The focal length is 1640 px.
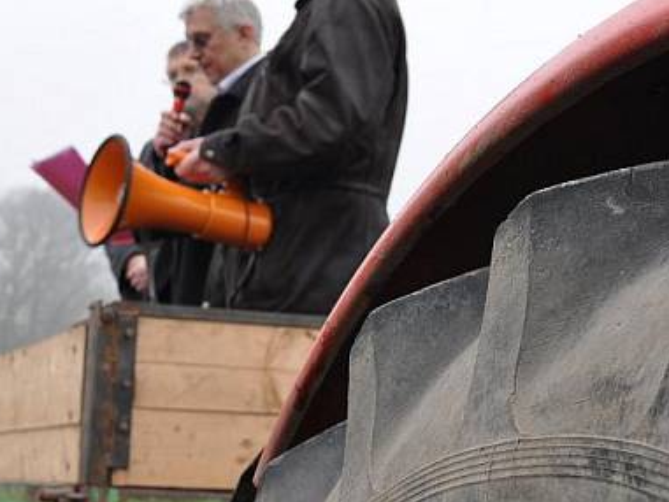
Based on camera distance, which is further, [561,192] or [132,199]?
[132,199]

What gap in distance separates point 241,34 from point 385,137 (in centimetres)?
101

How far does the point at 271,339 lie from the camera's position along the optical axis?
3.58 m

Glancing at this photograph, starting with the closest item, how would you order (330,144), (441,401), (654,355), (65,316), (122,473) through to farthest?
(654,355) → (441,401) → (122,473) → (330,144) → (65,316)

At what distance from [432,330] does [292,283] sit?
112 inches

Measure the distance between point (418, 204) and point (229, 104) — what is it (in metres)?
3.55

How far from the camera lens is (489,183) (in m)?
1.38

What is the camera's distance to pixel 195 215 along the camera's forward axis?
13.9 ft

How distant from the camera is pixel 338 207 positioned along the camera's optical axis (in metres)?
4.27

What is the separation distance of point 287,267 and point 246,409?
0.74 meters

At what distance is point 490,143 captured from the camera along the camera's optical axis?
1286 millimetres

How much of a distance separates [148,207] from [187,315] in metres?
0.75

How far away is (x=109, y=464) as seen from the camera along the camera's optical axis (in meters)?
3.38

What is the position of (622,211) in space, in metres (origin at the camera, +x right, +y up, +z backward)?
(0.20, 0.03, -1.13)

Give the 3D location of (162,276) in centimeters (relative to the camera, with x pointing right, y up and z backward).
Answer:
(-54, -8, -522)

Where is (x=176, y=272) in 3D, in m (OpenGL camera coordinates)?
(-0.48, -0.07, -5.00)

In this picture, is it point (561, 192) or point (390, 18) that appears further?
point (390, 18)

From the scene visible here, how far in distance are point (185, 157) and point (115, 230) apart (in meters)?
0.26

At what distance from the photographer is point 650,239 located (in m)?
1.12

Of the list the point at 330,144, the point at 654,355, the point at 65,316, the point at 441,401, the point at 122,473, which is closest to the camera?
the point at 654,355

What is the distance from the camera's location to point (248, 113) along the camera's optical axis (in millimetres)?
4371

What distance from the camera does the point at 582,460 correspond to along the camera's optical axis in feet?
3.40

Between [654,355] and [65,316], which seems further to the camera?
[65,316]
